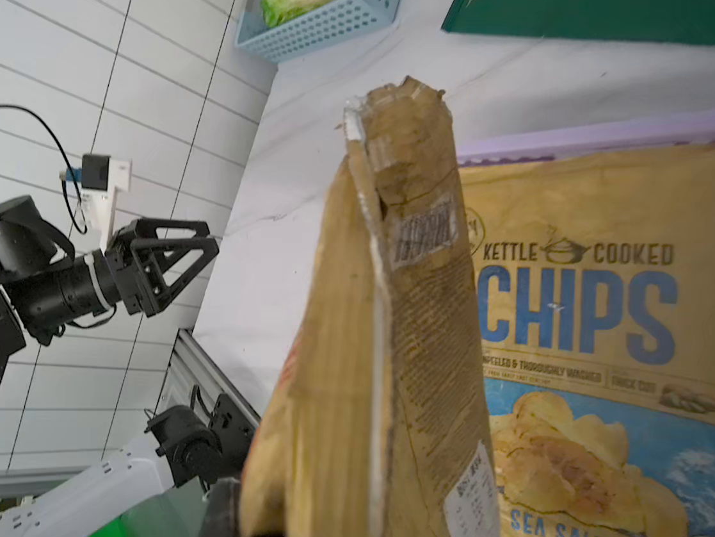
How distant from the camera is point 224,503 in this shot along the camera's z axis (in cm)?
8.1

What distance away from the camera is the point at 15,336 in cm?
33.9

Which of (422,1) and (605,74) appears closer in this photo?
(605,74)

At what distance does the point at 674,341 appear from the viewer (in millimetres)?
316

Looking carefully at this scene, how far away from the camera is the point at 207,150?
0.756m

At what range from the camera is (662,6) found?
41.3 cm

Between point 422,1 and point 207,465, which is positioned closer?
point 207,465

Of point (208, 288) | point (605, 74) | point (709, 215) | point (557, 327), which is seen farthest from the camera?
point (208, 288)

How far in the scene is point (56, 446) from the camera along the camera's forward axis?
0.691 m

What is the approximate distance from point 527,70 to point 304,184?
0.320 m

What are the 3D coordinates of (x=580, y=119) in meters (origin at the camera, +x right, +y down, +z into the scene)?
(0.188, -0.124, 0.442)

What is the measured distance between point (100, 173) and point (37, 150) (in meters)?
0.316

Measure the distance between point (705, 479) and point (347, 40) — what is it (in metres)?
0.605

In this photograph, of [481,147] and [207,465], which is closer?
[481,147]

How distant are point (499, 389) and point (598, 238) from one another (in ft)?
0.390

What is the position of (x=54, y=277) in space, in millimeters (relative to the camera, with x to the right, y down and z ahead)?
(-290, 8, 357)

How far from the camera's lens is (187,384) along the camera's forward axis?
761 mm

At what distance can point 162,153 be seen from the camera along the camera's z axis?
27.61 inches

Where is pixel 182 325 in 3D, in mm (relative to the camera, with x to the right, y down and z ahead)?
(-356, 108, 818)

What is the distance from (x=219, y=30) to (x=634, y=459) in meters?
0.762

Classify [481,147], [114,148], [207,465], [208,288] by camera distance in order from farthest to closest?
[208,288] > [114,148] > [207,465] > [481,147]

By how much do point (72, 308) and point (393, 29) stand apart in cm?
52.6

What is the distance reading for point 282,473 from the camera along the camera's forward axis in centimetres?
7.5
